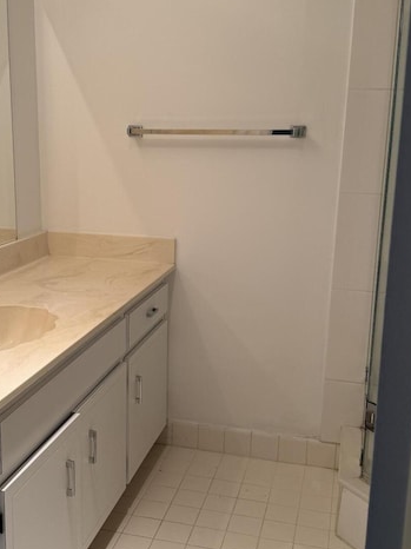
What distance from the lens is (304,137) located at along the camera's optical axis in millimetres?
2624

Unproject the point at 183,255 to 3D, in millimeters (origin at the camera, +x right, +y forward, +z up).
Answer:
(-92, 2816, 79)

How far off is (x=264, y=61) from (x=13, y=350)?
4.88 ft

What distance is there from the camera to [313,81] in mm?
2578

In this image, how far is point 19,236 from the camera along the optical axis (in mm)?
2699

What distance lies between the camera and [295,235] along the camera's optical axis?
2.71 m

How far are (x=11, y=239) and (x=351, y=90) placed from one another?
137 cm

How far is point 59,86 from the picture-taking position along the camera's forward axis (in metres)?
2.76

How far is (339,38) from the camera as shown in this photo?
2528 millimetres

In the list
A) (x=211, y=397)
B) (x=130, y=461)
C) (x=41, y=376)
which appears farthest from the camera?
(x=211, y=397)

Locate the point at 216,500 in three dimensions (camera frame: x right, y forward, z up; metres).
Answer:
(0.04, 2.62, -0.85)

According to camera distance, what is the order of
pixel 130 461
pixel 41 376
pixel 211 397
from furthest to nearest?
pixel 211 397, pixel 130 461, pixel 41 376

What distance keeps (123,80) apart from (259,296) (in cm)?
100

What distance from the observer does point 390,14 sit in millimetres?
2457

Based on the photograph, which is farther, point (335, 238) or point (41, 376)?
point (335, 238)

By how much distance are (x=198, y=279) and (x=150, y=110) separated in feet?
2.28

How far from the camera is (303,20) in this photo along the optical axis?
2547mm

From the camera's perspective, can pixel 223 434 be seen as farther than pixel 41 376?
Yes

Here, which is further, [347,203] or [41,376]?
[347,203]

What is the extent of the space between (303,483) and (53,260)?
4.38 feet

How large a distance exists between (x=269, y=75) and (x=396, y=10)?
0.48 metres

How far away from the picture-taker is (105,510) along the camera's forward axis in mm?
2204

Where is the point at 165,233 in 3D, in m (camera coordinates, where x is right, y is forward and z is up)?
(-0.16, 2.80, 0.16)
